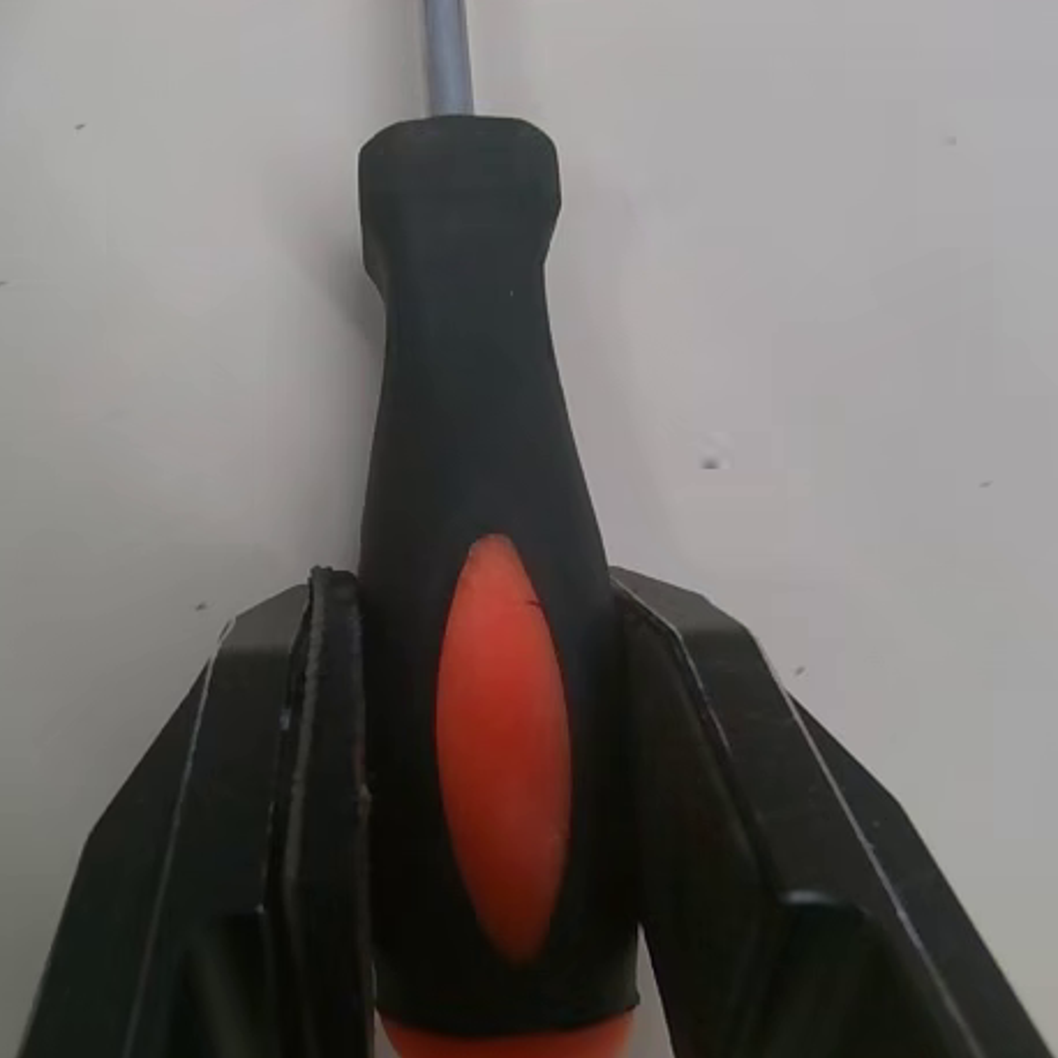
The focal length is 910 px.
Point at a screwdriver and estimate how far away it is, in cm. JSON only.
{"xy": [502, 842], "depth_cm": 7.3}
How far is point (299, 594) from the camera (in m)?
0.083
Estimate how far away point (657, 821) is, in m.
0.072
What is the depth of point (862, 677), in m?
0.095
